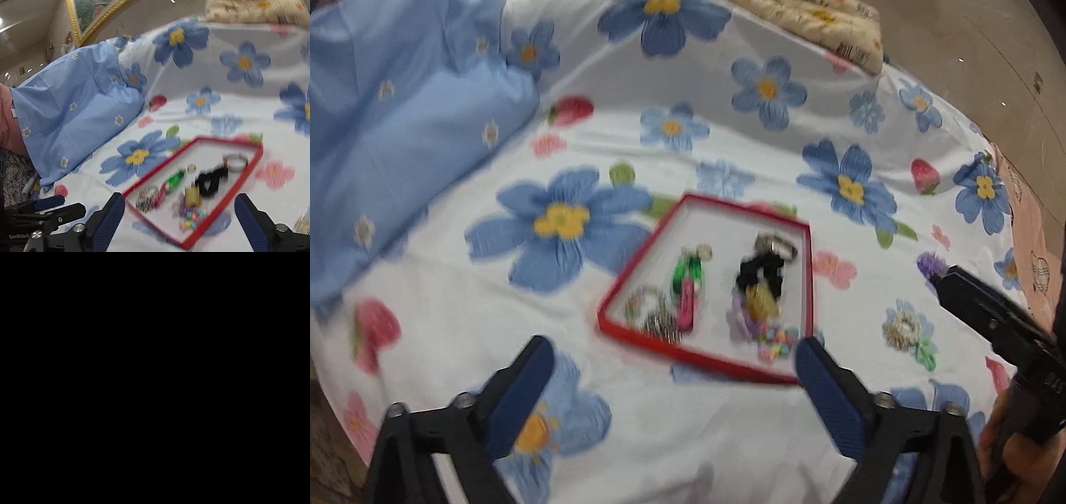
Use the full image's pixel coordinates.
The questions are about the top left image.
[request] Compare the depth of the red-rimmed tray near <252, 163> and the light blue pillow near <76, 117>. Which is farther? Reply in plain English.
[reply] Checking the red-rimmed tray near <252, 163> against the light blue pillow near <76, 117>, the farther from the camera turns out to be the light blue pillow.
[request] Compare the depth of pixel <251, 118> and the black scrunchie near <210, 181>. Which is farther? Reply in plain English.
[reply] Checking pixel <251, 118> against the black scrunchie near <210, 181>, the farther from the camera turns out to be pixel <251, 118>.
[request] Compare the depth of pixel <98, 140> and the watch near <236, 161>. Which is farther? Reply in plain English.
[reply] Checking pixel <98, 140> against the watch near <236, 161>, the farther from the camera turns out to be pixel <98, 140>.
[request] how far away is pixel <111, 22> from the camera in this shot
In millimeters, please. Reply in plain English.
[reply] From the lens, pixel <111, 22> is about 1117 mm away.
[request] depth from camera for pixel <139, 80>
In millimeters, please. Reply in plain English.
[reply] Pixel <139, 80> is at a depth of 839 mm.
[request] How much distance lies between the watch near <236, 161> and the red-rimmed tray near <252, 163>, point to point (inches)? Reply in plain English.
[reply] The actual distance between the watch near <236, 161> and the red-rimmed tray near <252, 163> is close to 2.2 in.
